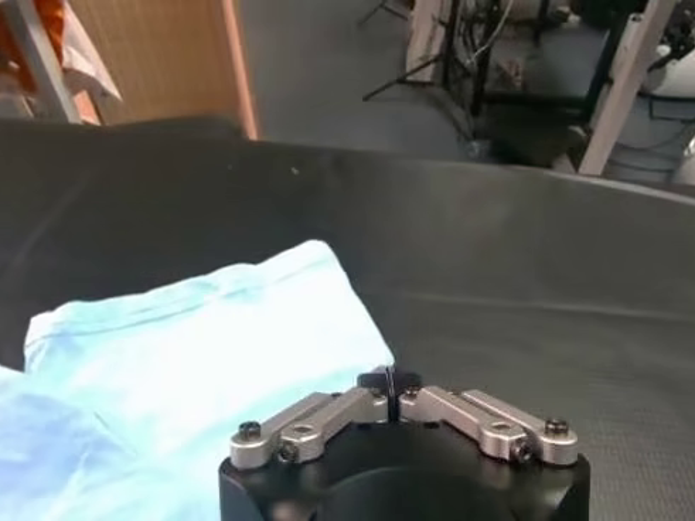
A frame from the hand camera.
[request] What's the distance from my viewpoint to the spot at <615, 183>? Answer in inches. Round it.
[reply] 13 in
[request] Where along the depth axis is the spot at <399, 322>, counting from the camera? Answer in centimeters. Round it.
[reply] 25 cm
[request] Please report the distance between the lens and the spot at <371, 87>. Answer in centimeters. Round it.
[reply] 228 cm
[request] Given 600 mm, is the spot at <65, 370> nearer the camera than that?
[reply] yes
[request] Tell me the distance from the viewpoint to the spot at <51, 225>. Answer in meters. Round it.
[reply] 0.31 m
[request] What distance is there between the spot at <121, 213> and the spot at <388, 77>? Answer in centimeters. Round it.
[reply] 226 cm
